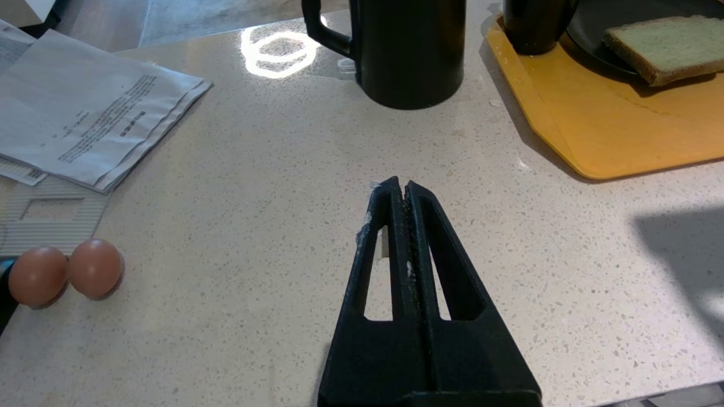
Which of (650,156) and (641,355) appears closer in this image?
(641,355)

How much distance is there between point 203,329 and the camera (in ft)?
1.292

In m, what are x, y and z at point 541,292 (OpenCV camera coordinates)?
(0.162, 0.080, 0.369)

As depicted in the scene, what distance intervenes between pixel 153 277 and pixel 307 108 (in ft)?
0.909

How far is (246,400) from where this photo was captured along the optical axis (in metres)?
0.352

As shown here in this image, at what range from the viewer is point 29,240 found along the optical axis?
490 mm

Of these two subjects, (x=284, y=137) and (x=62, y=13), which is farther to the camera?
(x=62, y=13)

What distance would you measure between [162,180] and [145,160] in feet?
0.161

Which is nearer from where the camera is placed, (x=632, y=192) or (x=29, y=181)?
(x=632, y=192)

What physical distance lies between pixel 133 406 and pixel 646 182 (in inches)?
21.05

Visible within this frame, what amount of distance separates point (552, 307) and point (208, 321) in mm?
318

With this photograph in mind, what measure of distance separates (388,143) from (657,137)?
295 mm

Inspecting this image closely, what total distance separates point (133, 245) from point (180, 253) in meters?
0.062

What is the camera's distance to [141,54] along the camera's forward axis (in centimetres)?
67.3

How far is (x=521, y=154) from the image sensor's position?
461mm

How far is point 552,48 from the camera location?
1.787 ft

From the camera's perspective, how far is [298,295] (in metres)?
0.400

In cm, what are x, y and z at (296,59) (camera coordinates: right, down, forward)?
(-9.6, -21.4, 61.7)

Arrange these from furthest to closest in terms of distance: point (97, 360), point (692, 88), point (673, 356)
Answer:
point (692, 88) > point (97, 360) > point (673, 356)

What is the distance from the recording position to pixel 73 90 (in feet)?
2.062

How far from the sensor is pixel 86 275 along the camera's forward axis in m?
0.416

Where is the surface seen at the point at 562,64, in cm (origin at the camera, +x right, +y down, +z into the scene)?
(25.5, -17.7, 52.8)

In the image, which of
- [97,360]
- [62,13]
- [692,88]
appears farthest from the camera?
[62,13]
